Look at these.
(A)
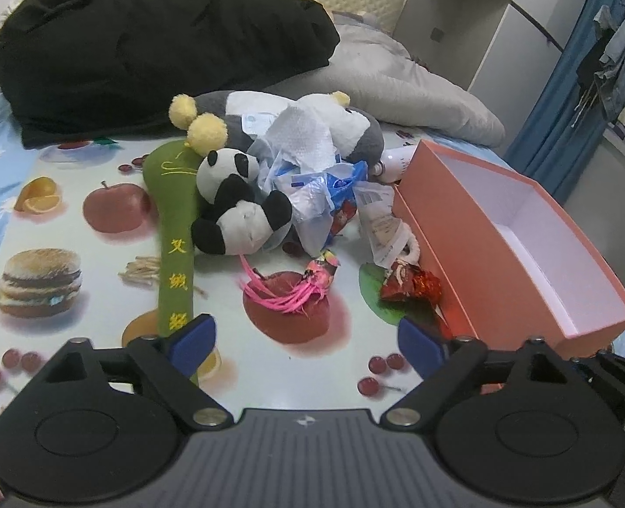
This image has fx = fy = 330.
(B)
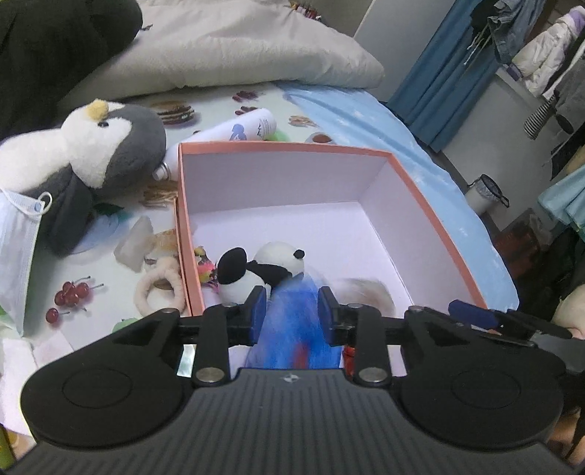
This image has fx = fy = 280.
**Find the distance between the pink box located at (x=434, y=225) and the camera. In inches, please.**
around 13.3 in

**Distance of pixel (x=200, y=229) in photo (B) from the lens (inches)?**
around 13.8 in

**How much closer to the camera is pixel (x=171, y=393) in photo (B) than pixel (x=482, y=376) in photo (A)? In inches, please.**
1.3 in

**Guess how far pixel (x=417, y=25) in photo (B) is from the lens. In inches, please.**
around 55.3 in

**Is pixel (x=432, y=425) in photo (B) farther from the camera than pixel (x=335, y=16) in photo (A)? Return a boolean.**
false

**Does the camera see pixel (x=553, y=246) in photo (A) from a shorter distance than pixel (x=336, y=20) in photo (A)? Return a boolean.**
true

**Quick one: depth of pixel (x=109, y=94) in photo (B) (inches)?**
around 13.9 in

